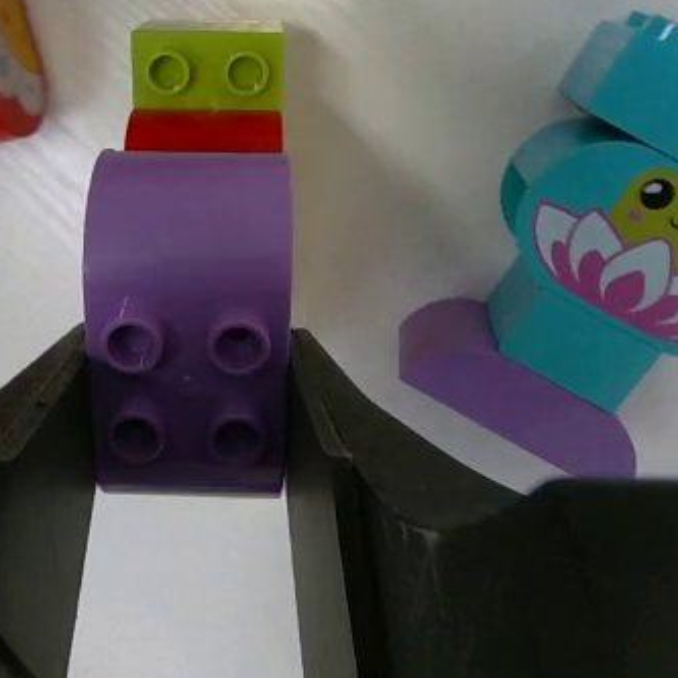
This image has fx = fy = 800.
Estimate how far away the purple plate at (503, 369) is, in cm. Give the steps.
Actual size ≈ 6.3 cm
Edge pixels: (406, 321), (634, 451)
Size in the image = √((634 - 406)² + (451 - 321)²) = 262 px
Depth = focal length · actual size / size in the image = 800 · 6.3 / 262 = 19.2 cm
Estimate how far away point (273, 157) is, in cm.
13.2
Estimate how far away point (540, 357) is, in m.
0.19
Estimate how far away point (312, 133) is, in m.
0.22
